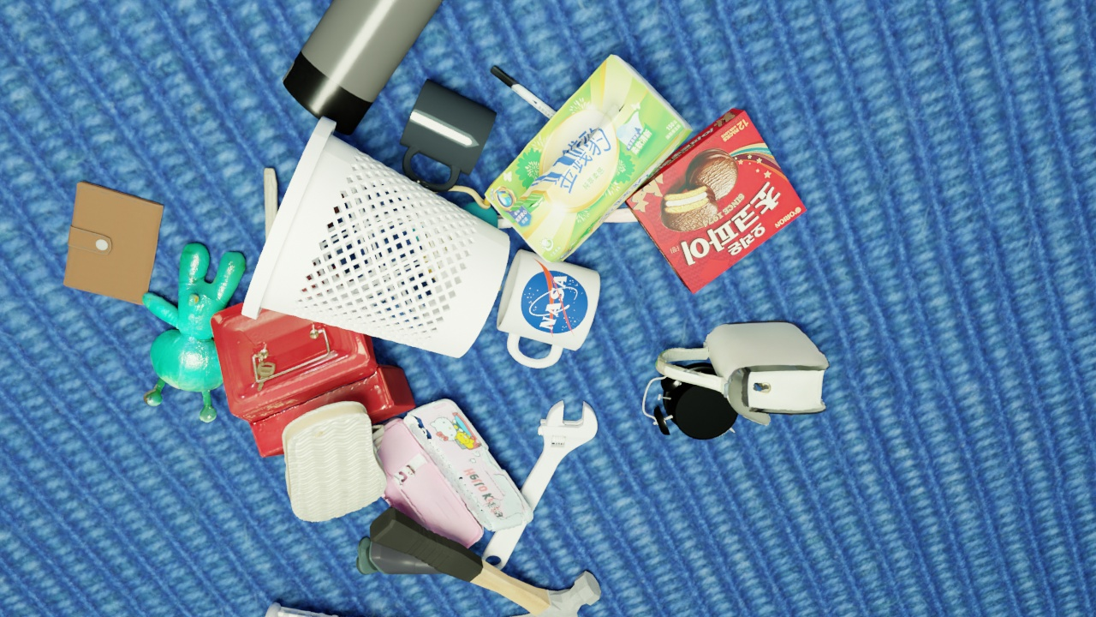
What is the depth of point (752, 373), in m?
0.842
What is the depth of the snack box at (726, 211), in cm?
85.8
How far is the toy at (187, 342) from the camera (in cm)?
86.5
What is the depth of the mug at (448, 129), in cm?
79.5
